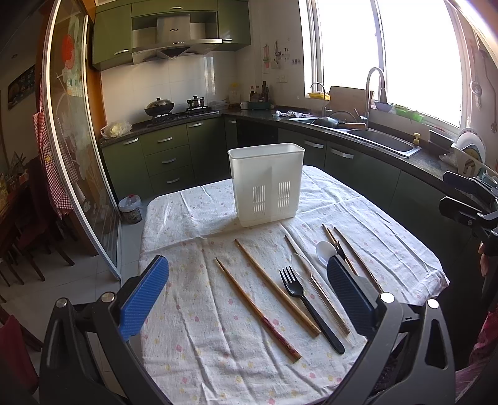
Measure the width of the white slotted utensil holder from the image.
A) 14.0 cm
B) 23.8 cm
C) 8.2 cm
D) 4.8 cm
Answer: A) 14.0 cm
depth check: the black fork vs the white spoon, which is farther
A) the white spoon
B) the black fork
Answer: A) the white spoon
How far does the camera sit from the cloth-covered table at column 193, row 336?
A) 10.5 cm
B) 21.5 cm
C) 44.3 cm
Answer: B) 21.5 cm
